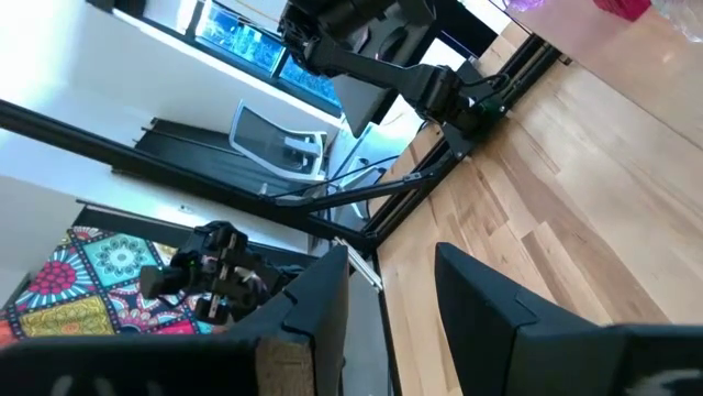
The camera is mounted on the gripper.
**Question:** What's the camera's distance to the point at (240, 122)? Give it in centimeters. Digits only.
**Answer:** 238.2

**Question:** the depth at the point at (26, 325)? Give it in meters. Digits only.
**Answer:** 1.699

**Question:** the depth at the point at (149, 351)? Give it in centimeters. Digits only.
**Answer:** 3.4

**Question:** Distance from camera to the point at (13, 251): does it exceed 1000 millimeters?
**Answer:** Yes

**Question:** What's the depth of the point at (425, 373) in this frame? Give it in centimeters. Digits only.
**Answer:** 57.8

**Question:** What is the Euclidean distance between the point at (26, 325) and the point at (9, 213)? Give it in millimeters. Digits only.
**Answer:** 1170

